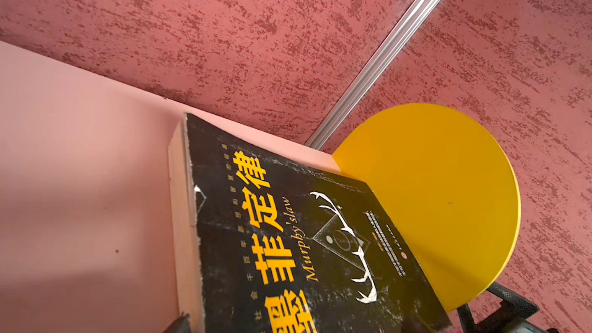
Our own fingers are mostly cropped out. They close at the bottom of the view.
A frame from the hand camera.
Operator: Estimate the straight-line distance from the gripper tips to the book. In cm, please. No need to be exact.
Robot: approx. 5 cm
